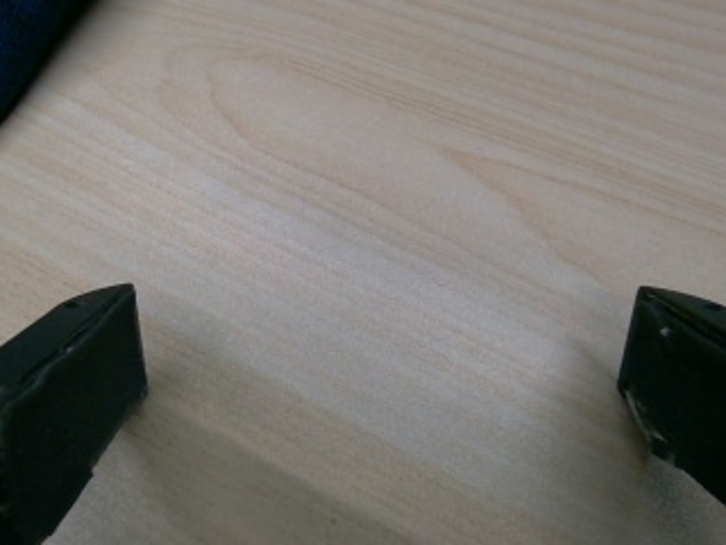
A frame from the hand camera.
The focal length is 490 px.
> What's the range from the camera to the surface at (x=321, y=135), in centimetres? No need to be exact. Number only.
13
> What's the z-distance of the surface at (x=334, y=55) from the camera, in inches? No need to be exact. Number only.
6
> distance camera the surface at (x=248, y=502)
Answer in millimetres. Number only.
88
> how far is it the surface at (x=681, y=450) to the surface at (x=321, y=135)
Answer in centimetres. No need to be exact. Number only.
10
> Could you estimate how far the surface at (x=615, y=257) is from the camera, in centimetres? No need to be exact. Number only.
11
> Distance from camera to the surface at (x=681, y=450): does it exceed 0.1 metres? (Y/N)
N
